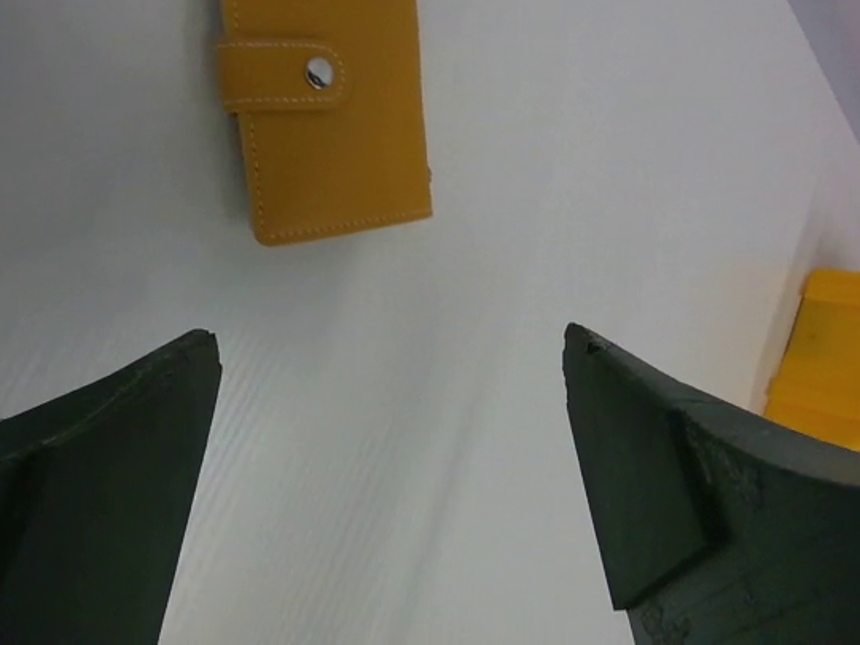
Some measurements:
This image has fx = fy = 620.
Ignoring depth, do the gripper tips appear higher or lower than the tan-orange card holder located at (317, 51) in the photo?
In the photo, the gripper tips appear lower than the tan-orange card holder located at (317, 51).
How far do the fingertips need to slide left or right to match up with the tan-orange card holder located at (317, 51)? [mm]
23 millimetres to the left, approximately.
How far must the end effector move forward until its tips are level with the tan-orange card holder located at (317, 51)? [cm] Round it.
10 centimetres along the approach axis.
